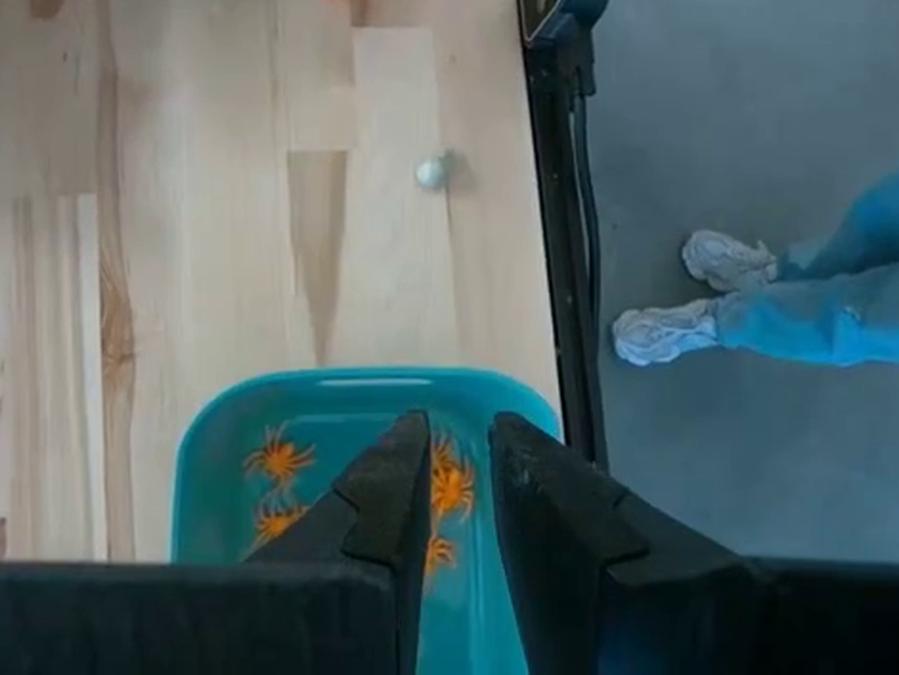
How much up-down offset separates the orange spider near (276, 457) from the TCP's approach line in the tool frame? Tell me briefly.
Offset is 10.0 cm down.

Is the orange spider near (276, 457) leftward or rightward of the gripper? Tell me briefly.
Left.

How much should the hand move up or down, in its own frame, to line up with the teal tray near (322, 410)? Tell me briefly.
You'd move 7.9 cm down.

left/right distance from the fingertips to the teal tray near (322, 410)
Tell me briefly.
5.2 cm left, approximately.

